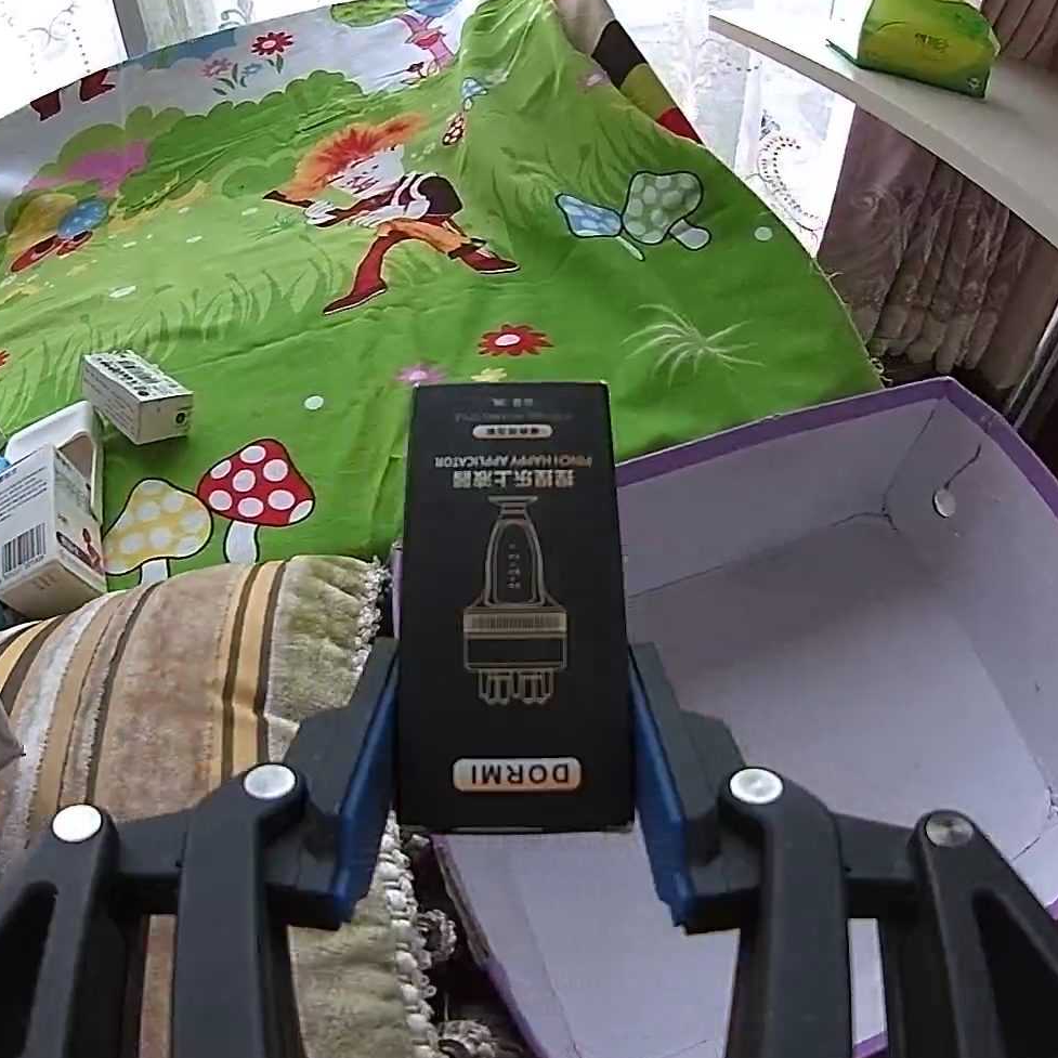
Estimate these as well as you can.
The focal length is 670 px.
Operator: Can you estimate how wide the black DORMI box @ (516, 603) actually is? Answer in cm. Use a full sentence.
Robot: The physical width of the black DORMI box @ (516, 603) comes out to 3.7 cm.
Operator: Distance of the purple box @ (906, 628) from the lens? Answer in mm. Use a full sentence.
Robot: The purple box @ (906, 628) sits 331 mm from the camera.
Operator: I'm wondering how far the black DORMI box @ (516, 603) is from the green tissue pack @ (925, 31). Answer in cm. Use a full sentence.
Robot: The distance of the green tissue pack @ (925, 31) from the black DORMI box @ (516, 603) is about 57.4 cm.
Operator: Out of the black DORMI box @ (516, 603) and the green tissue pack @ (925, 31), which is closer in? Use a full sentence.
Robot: Comparing how far the black DORMI box @ (516, 603) and the green tissue pack @ (925, 31) are from the camera, the nearer is the black DORMI box.
